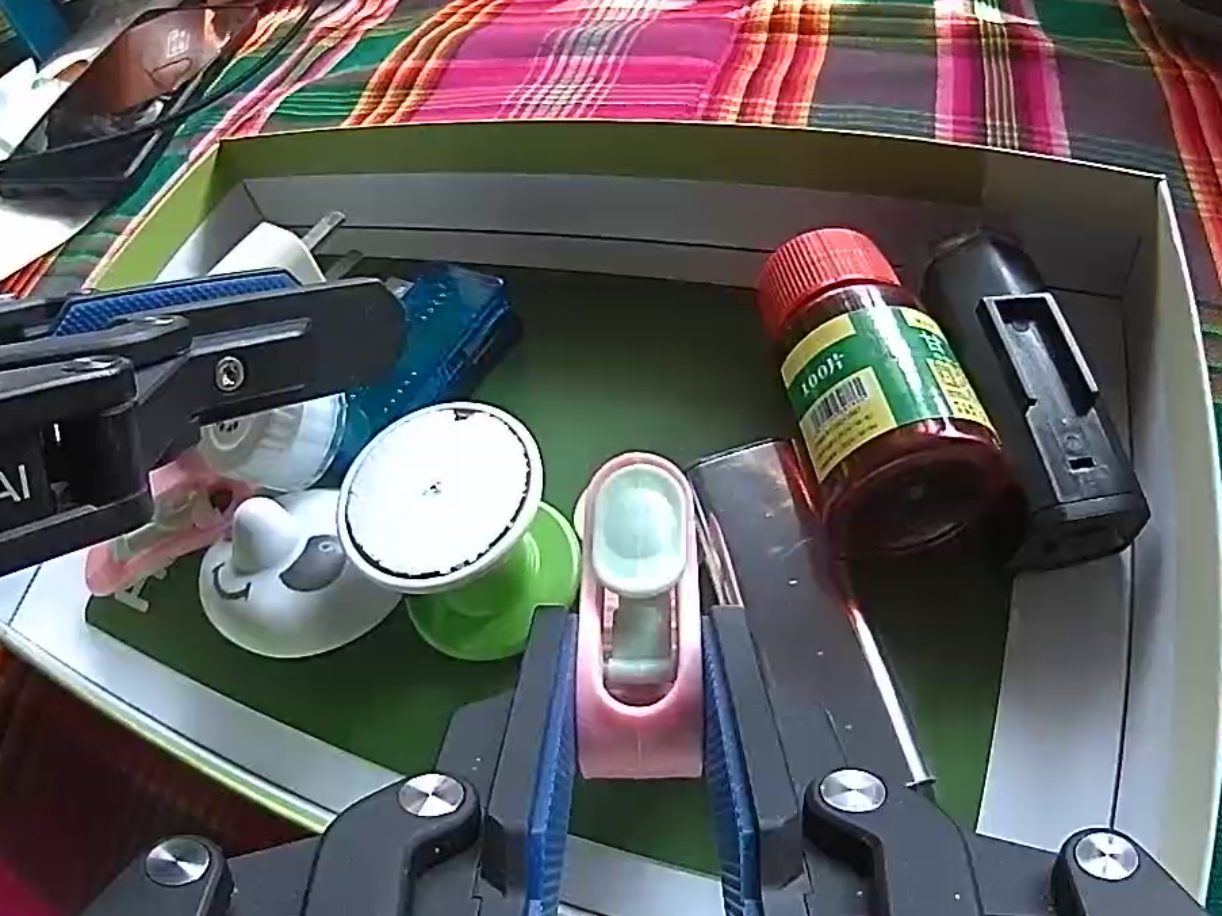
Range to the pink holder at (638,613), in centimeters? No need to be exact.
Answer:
12cm
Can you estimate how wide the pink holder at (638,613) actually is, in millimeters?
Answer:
17mm
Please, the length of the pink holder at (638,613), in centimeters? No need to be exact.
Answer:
5cm
